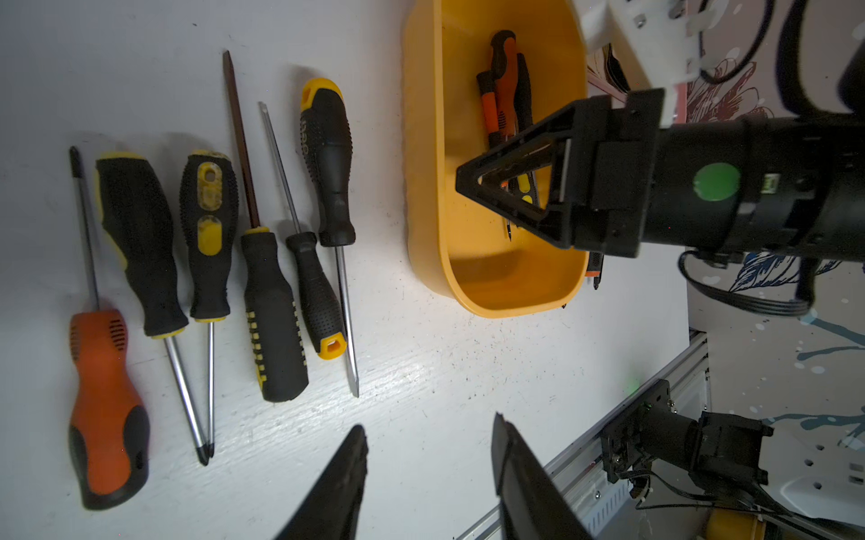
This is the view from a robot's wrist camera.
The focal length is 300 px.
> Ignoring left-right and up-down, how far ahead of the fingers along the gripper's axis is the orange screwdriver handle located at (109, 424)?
~1.1 inches
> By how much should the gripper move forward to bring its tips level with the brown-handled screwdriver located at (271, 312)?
~3.0 inches
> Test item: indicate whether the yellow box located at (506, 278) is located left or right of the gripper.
right
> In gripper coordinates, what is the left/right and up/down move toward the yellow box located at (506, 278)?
right by 2.9 inches / down by 2.2 inches
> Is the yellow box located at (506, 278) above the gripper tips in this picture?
yes
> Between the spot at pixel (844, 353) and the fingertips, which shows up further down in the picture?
the fingertips
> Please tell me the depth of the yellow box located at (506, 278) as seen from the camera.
~11.5 inches
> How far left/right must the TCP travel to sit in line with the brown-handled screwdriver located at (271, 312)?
left by 3.4 inches
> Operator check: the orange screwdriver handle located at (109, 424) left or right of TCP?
left
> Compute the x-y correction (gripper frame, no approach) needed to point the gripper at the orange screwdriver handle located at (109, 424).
left by 5.6 inches / down by 1.3 inches
